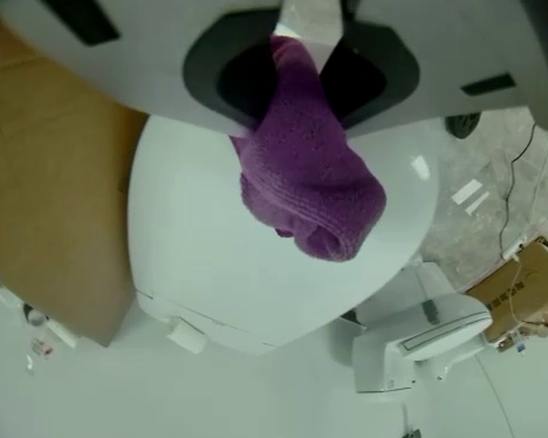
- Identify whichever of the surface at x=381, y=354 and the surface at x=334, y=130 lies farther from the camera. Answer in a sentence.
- The surface at x=381, y=354 is further.
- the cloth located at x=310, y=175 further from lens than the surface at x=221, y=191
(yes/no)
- No
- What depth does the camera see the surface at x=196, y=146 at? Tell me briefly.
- Around 16.4 cm.
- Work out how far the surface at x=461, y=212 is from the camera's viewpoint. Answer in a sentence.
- The depth is 55.9 cm.
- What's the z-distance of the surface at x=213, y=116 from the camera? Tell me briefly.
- About 7.3 cm.
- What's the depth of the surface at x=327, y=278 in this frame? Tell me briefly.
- Close to 23.7 cm.
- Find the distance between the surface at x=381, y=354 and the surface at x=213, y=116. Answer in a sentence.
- I'd say 101.3 cm.
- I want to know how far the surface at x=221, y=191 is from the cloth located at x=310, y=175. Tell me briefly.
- Roughly 13.6 cm in a straight line.
